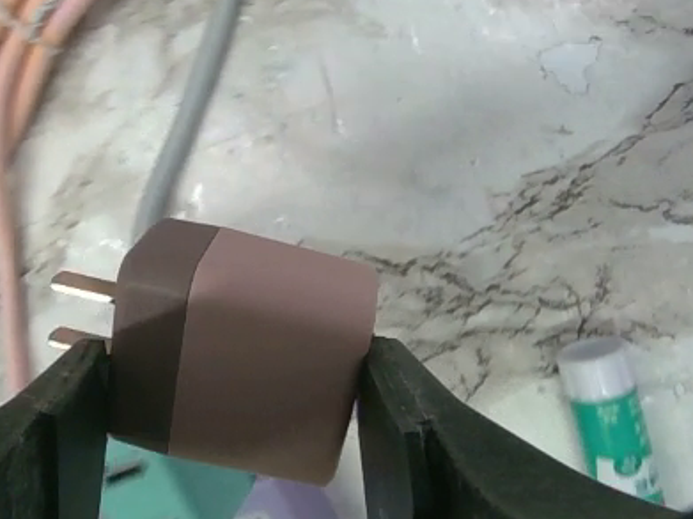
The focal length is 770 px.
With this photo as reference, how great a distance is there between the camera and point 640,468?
22.4 cm

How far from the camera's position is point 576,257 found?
232 millimetres

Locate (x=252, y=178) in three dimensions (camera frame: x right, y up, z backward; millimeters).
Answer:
(-30, 26, -240)

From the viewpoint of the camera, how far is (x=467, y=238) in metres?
0.235

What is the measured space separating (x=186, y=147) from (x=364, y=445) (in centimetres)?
14.0

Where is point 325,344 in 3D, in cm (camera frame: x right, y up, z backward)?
(-0.4, -1.4, -13.0)

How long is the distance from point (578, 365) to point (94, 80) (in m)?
0.170

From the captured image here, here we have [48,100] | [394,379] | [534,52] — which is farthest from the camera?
[48,100]

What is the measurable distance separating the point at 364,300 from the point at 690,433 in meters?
0.151

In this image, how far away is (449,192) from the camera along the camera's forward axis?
23.2 cm

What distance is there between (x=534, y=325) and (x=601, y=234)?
3.3 centimetres

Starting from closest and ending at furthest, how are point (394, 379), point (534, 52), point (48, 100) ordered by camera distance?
point (394, 379), point (534, 52), point (48, 100)

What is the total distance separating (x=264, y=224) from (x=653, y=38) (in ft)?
0.401

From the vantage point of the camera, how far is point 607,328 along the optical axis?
235mm

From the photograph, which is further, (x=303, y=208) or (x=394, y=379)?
(x=303, y=208)

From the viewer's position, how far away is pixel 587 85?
0.221m

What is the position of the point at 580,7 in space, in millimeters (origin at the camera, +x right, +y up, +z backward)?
(64, 69, -217)

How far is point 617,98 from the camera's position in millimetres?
221

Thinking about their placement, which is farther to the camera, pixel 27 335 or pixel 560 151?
pixel 27 335

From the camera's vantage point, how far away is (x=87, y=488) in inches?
4.38

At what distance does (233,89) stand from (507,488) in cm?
18.1

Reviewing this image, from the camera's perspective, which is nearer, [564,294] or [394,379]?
[394,379]

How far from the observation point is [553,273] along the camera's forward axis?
23.3cm
